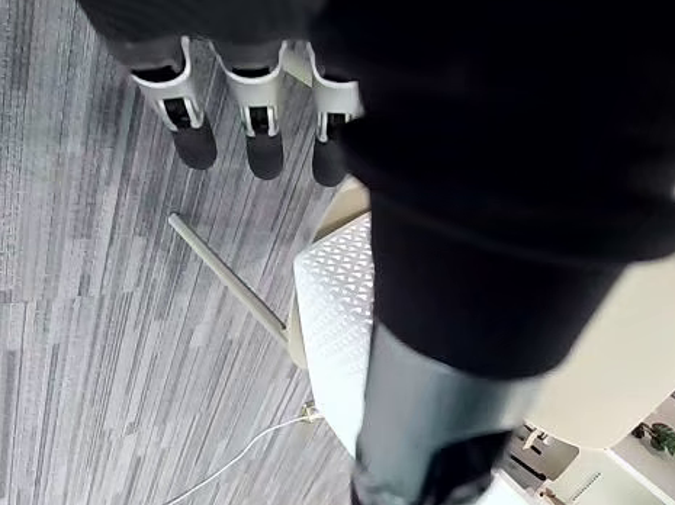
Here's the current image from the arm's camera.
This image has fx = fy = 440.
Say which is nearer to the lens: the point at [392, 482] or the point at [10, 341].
the point at [392, 482]

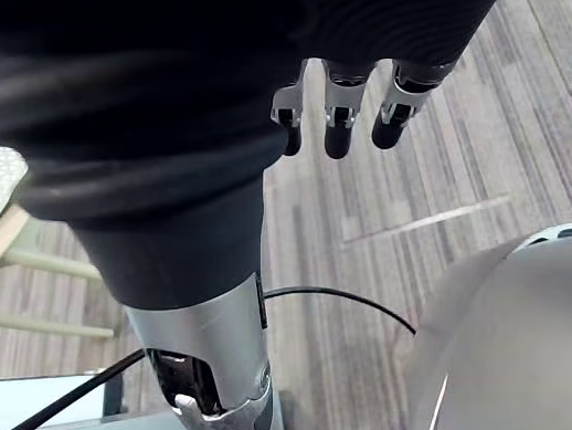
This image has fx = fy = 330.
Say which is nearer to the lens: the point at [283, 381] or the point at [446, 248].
the point at [446, 248]

